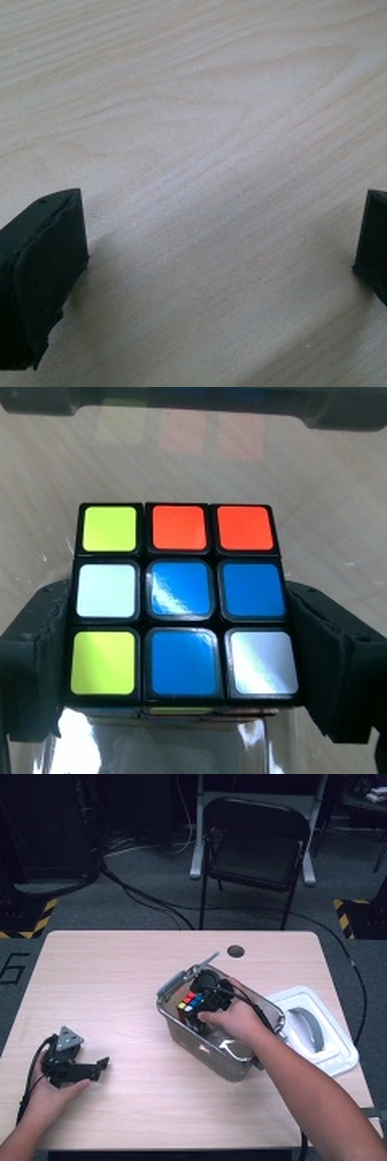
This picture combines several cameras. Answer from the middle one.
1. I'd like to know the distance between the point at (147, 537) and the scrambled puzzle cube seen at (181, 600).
Around 2.0 cm, point to point.
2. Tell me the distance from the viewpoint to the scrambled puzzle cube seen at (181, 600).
I'd say 9.0 cm.
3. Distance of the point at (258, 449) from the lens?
About 20.6 cm from the camera.
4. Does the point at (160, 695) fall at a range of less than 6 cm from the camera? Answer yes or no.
no
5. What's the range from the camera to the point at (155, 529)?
The camera is 9.7 cm from the point at (155, 529).
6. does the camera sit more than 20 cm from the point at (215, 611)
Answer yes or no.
no
